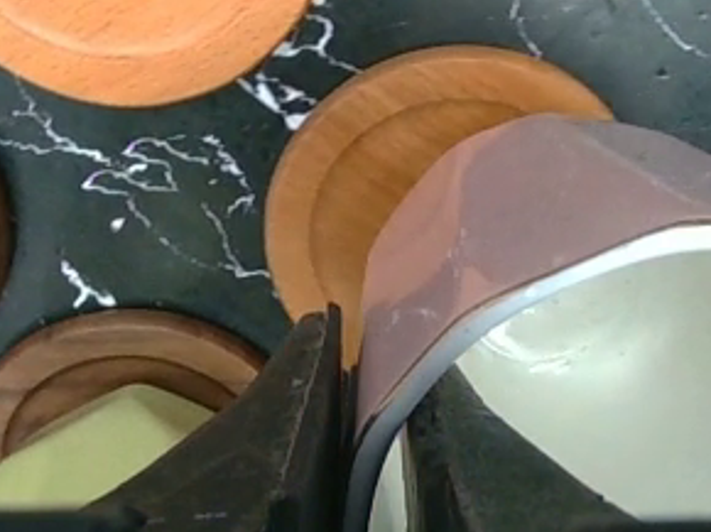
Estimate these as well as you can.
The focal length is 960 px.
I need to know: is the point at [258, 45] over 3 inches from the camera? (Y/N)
Y.
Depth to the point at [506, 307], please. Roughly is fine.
Approximately 4 inches.
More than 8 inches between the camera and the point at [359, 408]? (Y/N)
N.
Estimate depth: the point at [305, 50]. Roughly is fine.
8 inches, roughly.
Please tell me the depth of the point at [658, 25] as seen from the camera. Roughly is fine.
That's 8 inches.
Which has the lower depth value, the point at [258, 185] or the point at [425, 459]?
The closer one is the point at [425, 459].
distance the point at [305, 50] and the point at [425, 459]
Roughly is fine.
Best guess: 5 inches.
